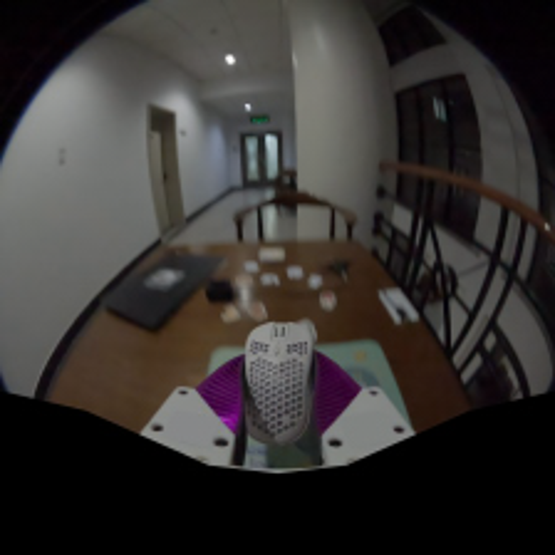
> Tell me how far into the scene the surface at [258, 313] sits, measured from the camera.
0.397 metres.
> Which object lies further away from the lens, the surface at [370, 415] or the surface at [370, 187]?
The surface at [370, 187].
> The surface at [268, 353]: less than 0.08 metres from camera?
No.
> Tell me the distance from the viewpoint to the surface at [315, 167].
1.471 metres.
> Depth reading at the surface at [382, 350]?
0.304 metres.
> What's the depth of the surface at [139, 211] in this frame?
2.219 metres.
> Please determine how far apart the surface at [370, 415] and the surface at [370, 187] are.
1.553 metres.
